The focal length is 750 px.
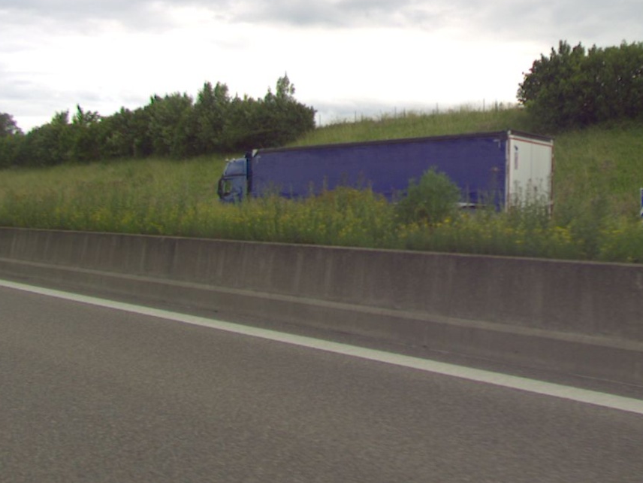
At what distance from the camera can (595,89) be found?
1786 inches

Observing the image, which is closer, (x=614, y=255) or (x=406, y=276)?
(x=614, y=255)

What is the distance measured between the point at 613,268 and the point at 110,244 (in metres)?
8.95

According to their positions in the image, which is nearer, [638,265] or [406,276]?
[638,265]

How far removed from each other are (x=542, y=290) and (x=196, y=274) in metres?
5.57

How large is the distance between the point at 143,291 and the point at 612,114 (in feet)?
128

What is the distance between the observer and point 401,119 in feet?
206

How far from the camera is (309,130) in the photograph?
2737 inches

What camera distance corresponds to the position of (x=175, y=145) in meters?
80.3

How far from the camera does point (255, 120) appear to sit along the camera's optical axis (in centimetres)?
7090

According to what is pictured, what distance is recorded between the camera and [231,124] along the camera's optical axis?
2957 inches

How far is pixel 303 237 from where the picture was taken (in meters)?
9.42

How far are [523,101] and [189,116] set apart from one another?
3839 centimetres

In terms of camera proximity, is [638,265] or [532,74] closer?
[638,265]

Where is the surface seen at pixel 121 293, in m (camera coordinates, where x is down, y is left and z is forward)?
(0.74, 2.97, 12.08)

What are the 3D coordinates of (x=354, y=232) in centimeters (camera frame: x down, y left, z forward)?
(-11, -42, 931)

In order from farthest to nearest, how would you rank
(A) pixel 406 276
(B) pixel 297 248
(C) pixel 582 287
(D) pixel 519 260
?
(B) pixel 297 248, (A) pixel 406 276, (D) pixel 519 260, (C) pixel 582 287

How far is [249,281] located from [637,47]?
4208 centimetres

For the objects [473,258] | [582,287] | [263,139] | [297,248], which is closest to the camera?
[582,287]

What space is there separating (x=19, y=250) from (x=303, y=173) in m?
15.8

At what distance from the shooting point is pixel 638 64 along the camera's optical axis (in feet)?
137

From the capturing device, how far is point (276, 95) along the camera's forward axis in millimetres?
69588

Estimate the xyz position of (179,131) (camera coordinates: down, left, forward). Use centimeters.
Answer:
(-1105, 1416, 7904)
